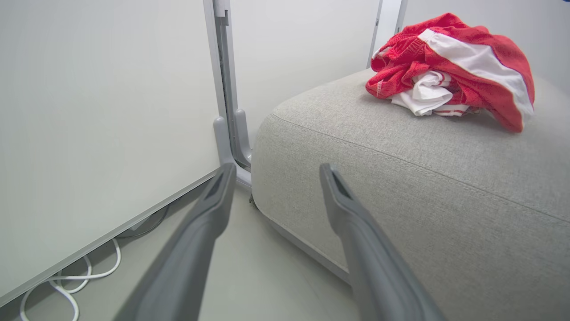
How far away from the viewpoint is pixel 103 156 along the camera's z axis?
42.7 cm

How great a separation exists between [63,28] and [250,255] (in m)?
0.559

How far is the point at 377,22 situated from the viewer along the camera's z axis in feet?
4.327

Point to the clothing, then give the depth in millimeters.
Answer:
(449,67), 284 millimeters

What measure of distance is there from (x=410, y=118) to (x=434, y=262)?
19.3cm

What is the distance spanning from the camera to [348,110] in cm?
36.0

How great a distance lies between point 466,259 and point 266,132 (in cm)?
33.6

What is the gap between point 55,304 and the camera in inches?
16.21

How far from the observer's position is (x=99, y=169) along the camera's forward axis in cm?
42.7

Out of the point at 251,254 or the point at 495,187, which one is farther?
the point at 251,254

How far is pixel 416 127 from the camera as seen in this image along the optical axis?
30.0 cm

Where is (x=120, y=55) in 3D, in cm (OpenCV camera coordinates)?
(-31.0, -18.2, 39.5)

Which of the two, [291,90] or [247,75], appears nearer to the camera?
[247,75]

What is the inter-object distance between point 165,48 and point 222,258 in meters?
0.491

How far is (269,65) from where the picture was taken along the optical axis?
0.720 metres

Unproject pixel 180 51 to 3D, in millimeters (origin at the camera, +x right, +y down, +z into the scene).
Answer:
(-237, -225, 482)

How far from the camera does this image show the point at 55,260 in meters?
0.408

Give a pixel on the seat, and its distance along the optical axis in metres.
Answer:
(400,178), 0.267 metres

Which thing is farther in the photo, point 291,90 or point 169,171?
point 291,90
